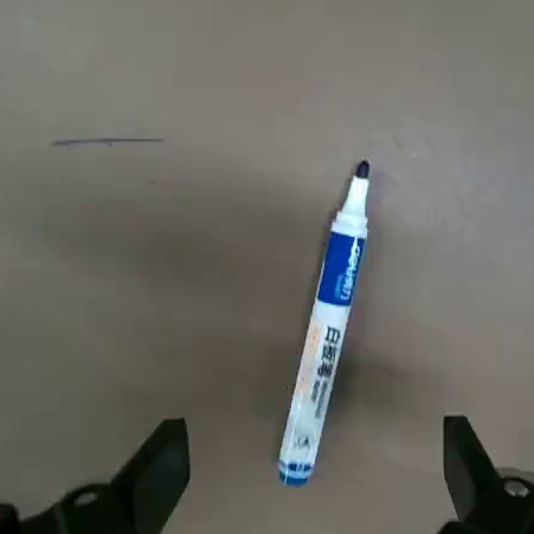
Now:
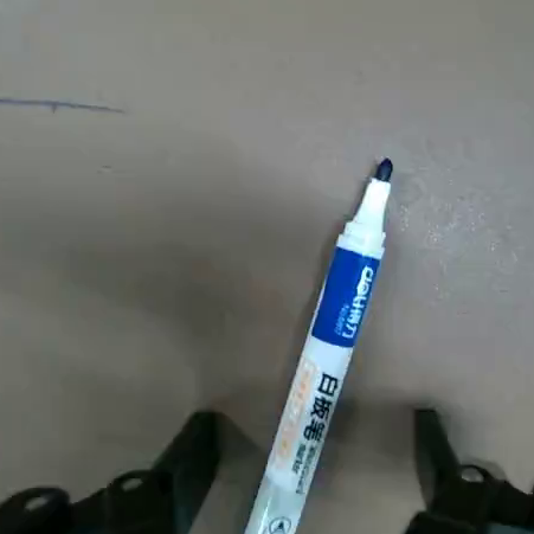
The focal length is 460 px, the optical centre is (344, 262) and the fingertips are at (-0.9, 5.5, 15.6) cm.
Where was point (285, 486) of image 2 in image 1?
[307, 411]
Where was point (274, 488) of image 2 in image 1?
[298, 412]
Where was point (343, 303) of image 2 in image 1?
[339, 273]
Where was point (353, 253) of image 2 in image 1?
[344, 236]
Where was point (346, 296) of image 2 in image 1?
[341, 268]
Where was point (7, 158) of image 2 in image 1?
[79, 184]
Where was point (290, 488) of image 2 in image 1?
[311, 413]
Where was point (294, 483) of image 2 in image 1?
[313, 409]
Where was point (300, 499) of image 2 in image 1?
[319, 421]
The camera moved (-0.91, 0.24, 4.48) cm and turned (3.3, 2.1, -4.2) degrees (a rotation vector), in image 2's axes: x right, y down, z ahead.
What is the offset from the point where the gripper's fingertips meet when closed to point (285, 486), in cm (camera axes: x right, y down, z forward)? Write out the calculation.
Match in image 1: (307, 411)
Lens distortion: small
With the camera's turn undone = (307, 411) rotated by (-3.3, -2.1, 4.2) degrees = (277, 438)
Parallax in y = 438 - 486 = -48 px
Pixels from centre = 438 - 262 = 176 px
Depth = (focal length * move down - pixels from centre * move ahead) / parallax = (460 * 0.24 - 176 * 4.48) / (-48) = (110.4 - 788.48) / (-48) = -678.08 / (-48) = 14.1 cm
Right of the camera = (x - centre x) * depth / focal length = (285 - 344) * 14.1 / 460 = -1.8 cm
Down from the camera = (y - centre y) * depth / focal length = (486 - 262) * 14.1 / 460 = 6.9 cm
From the fingertips = (right, down, depth) - fingertips = (-1.8, 6.9, 14.1) - (-0.9, 5.5, 15.6) = (-0.9, 1.4, -1.5) cm
If I closed now, would that point be between the fingertips? maybe
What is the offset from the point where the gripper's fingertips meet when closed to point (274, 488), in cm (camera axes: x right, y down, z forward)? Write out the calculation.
Match in image 1: (298, 412)
Lens distortion: small
With the camera's turn undone = (298, 412) rotated by (-3.3, -2.1, 4.2) degrees = (268, 438)
Parallax in y = 438 - 488 = -50 px
Pixels from centre = 438 - 262 = 176 px
Depth = (focal length * move down - pixels from centre * move ahead) / parallax = (460 * 0.24 - 176 * 4.48) / (-50) = (110.4 - 788.48) / (-50) = -678.08 / (-50) = 13.6 cm
Right of the camera = (x - centre x) * depth / focal length = (274 - 344) * 13.6 / 460 = -2.1 cm
Down from the camera = (y - centre y) * depth / focal length = (488 - 262) * 13.6 / 460 = 6.7 cm
From the fingertips = (right, down, depth) - fingertips = (-2.1, 6.7, 13.6) - (-0.9, 5.5, 15.6) = (-1.2, 1.2, -2.0) cm
If I closed now, would that point be between the fingertips? maybe
